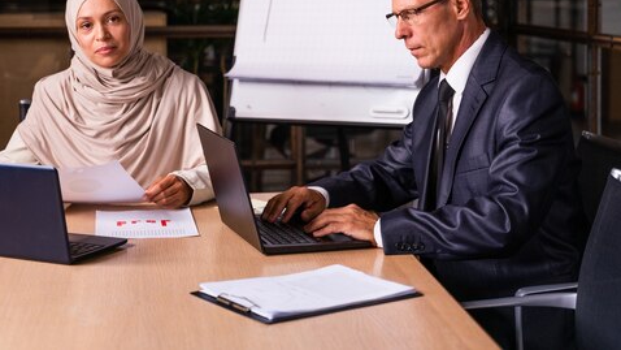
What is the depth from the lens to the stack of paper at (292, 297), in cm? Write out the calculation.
Edge pixels: (193, 291), (418, 295)
Actual span across the view ≈ 36.1 cm
Span in the image = √((418 − 193)² + (295 − 291)²) = 225 px
Focal length ≈ 1110 px
Distance from the camera = focal length × actual span ÷ span in the image = 1110 × 36.1 ÷ 225 = 178.1 cm
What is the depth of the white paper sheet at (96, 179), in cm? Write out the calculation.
Edge pixels: (60, 189), (143, 189)
Actual span across the view ≈ 18.1 cm
Span in the image = 143 − 60 = 83 px
Distance from the camera = focal length × actual span ÷ span in the image = 1110 × 18.1 ÷ 83 = 242.1 cm
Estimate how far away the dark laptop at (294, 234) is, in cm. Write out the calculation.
Edge pixels: (198, 124), (364, 248)
Actual span across the view ≈ 40.0 cm
Span in the image = √((364 − 198)² + (248 − 124)²) = 207 px
Distance from the camera = focal length × actual span ÷ span in the image = 1110 × 40.0 ÷ 207 = 214.5 cm
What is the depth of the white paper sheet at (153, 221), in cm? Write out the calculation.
Edge pixels: (94, 225), (196, 223)
Actual span across the view ≈ 21.7 cm
Span in the image = √((196 − 94)² + (225 − 223)²) = 102 px
Distance from the camera = focal length × actual span ÷ span in the image = 1110 × 21.7 ÷ 102 = 236.1 cm
